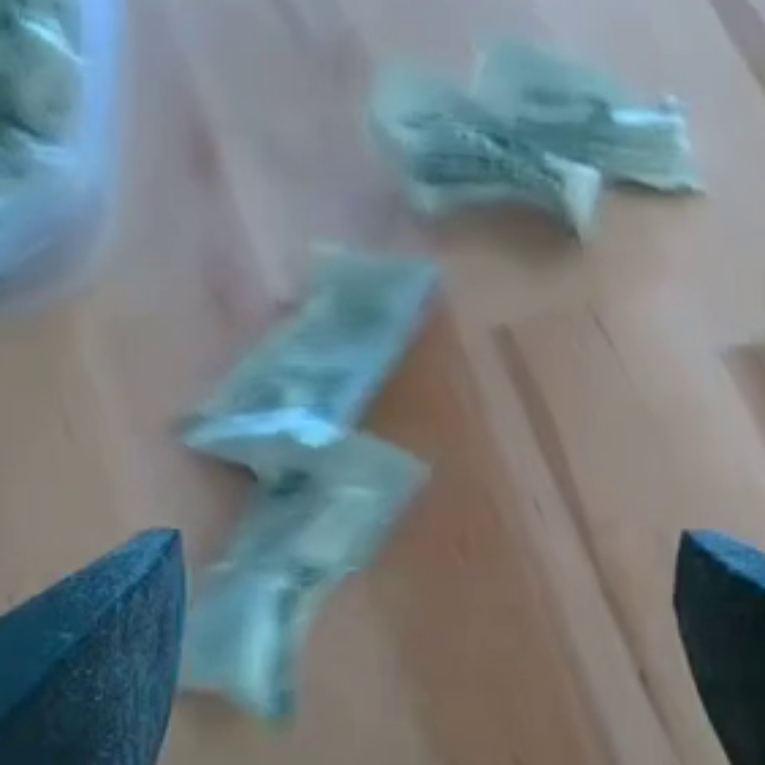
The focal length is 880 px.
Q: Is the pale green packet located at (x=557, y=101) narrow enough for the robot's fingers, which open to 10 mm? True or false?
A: false
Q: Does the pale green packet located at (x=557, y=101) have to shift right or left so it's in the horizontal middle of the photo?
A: left
